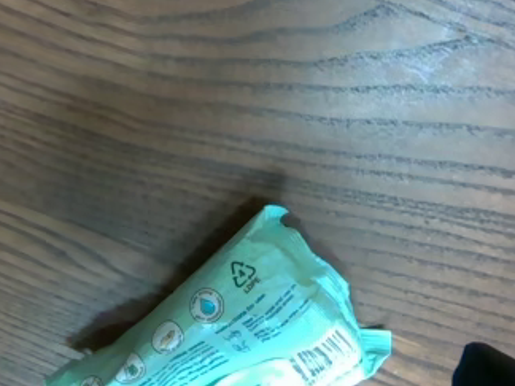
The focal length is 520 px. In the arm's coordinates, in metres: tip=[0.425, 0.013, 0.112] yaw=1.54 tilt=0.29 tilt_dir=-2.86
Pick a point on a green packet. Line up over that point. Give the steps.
Green packet: at (250, 347)
Where the gripper would land: (225, 215)
Gap right in the picture: about 0.011 m
Gap up in the picture: about -0.045 m
Picture right, in the arm's axes = (cos(yaw), sin(yaw)) = (cos(1.54), sin(1.54)) = (0.031, 1.000)
Picture up, in the arm's axes = (-sin(yaw), cos(yaw)) = (-1.000, 0.031)
Move = gap right * picture right + gap up * picture up = 0.011 * (0.031, 1.000) + (-0.045) * (-1.000, 0.031) = (0.045, 0.010) m
Goal = tip + move = (0.425, 0.013) + (0.045, 0.010) = (0.470, 0.023) m
Length of the move = sqrt(0.045^2 + 0.010^2) = 0.046 m
Already lined up (within 0.02 m)? 0.046 >= 0.02, so no
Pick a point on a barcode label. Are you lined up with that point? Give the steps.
Barcode label: at (320, 362)
Where the gripper would land: (225, 215)
Gap right in the picture: about 0.038 m
Gap up in the picture: about -0.053 m
Picture right, in the arm's axes = (cos(yaw), sin(yaw)) = (cos(1.54), sin(1.54)) = (0.031, 1.000)
Picture up, in the arm's axes = (-sin(yaw), cos(yaw)) = (-1.000, 0.031)
Move = gap right * picture right + gap up * picture up = 0.038 * (0.031, 1.000) + (-0.053) * (-1.000, 0.031) = (0.054, 0.036) m
Goal = tip + move = (0.425, 0.013) + (0.054, 0.036) = (0.479, 0.049) m
Length of the move = sqrt(0.054^2 + 0.036^2) = 0.065 m
Lined up (within 0.02 m)? 0.065 >= 0.02, so no
